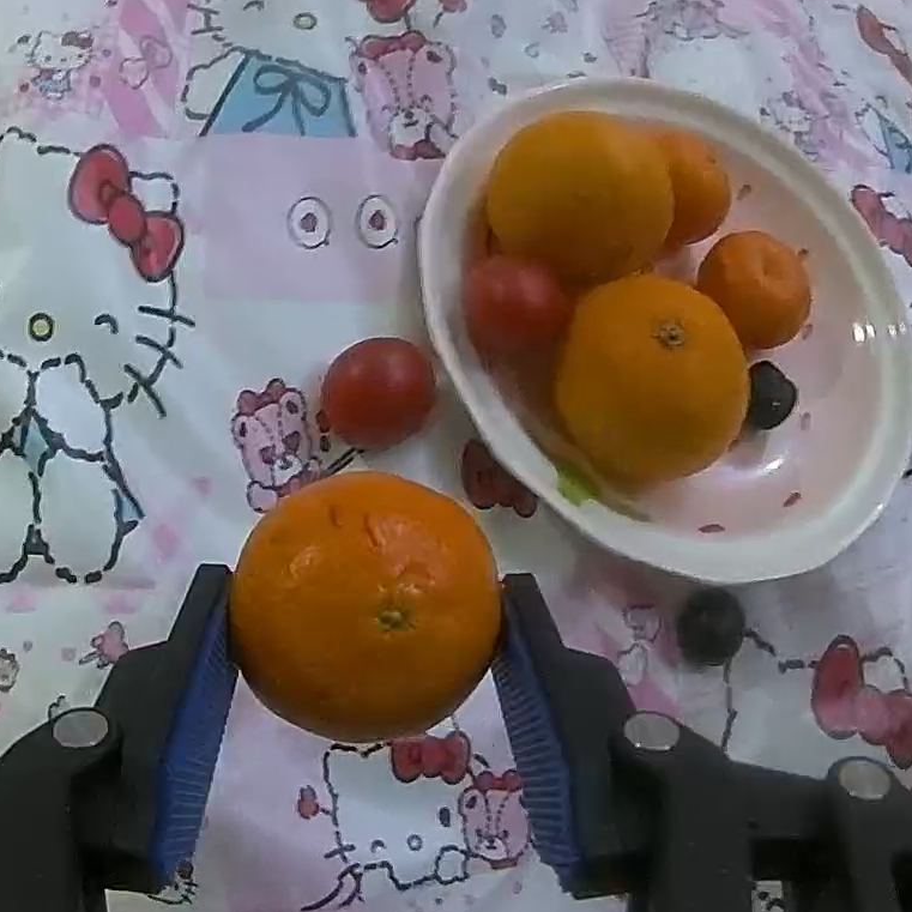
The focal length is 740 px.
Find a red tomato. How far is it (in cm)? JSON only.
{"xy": [381, 388], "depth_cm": 20.3}
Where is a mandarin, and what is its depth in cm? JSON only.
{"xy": [361, 610], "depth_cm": 9.7}
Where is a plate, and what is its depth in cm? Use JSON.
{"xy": [787, 496], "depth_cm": 22.5}
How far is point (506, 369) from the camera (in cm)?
21.9
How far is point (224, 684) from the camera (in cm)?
10.3
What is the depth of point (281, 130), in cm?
24.0
